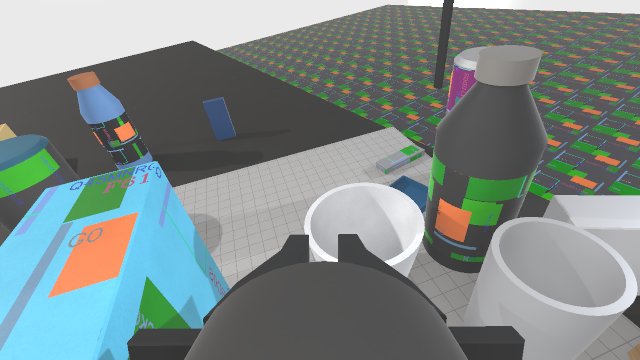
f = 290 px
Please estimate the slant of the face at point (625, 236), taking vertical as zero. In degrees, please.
approx. 0°
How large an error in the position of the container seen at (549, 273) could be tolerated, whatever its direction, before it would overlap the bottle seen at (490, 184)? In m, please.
approx. 0.021 m
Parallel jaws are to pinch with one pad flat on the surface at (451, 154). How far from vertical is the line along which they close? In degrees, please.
approx. 90°
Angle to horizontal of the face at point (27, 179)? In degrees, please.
approx. 90°
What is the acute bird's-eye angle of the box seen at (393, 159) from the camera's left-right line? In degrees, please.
approx. 31°
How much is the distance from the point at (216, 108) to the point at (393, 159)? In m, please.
approx. 0.275 m
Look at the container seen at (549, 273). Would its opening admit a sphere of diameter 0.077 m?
nope
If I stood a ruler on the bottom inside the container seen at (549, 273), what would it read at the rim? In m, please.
approx. 0.081 m
